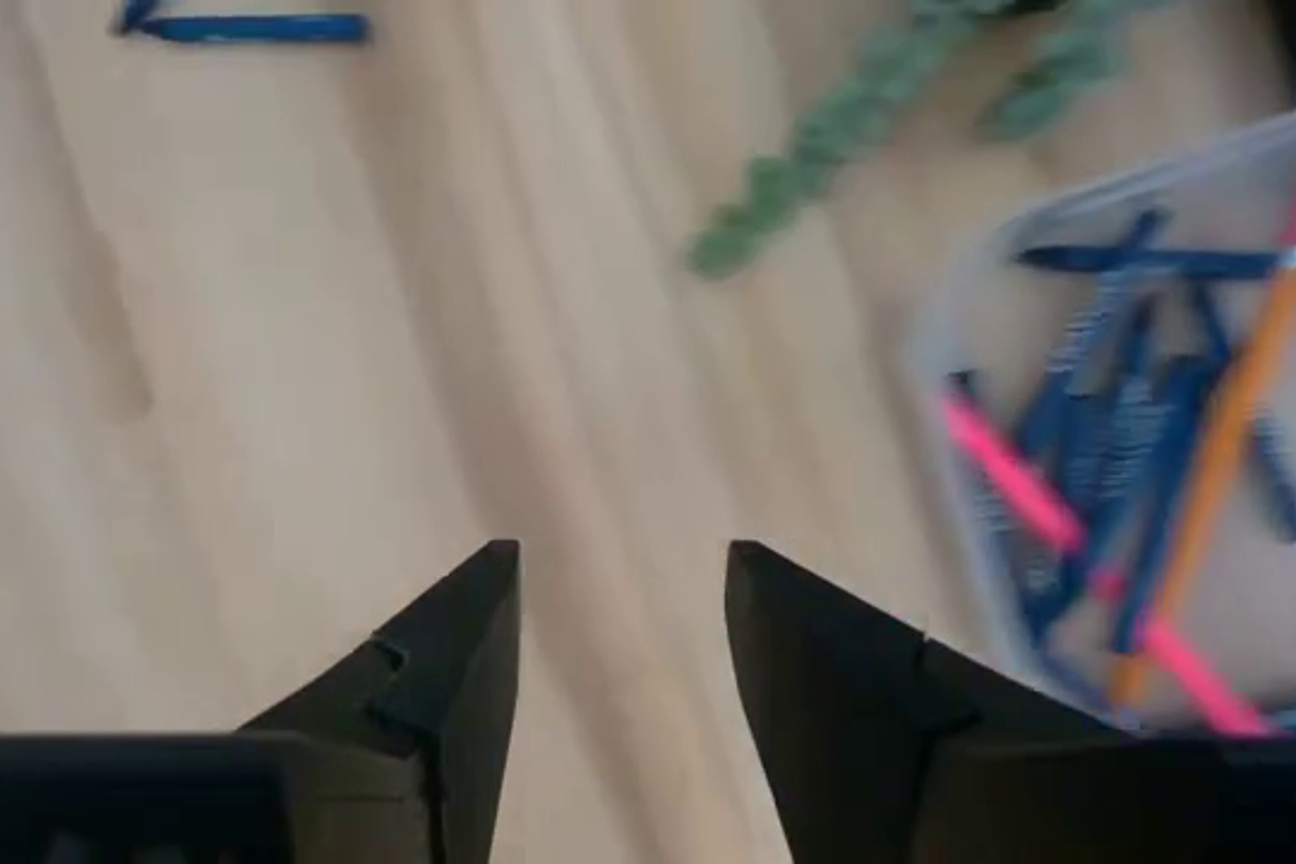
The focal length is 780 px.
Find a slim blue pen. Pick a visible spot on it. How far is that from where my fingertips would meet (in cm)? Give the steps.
Where the fingertips would meet: pixel (633, 568), depth ≈ 10.9 cm
Slim blue pen: pixel (1088, 325), depth ≈ 23.6 cm
Ahead = object depth - fingertip depth = 23.6 - 10.9 = 12.7 cm
Right of the fingertips ≈ 15.2 cm
Down from the fingertips ≈ -5.2 cm
Distance = √(ahead² + right² + down²) = √(12.7² + 15.2² + (-5.2)²) = 20.5 cm
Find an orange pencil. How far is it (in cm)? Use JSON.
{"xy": [1254, 370], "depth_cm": 21.5}
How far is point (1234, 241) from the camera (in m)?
0.228
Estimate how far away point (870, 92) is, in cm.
22.7
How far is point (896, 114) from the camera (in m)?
0.243
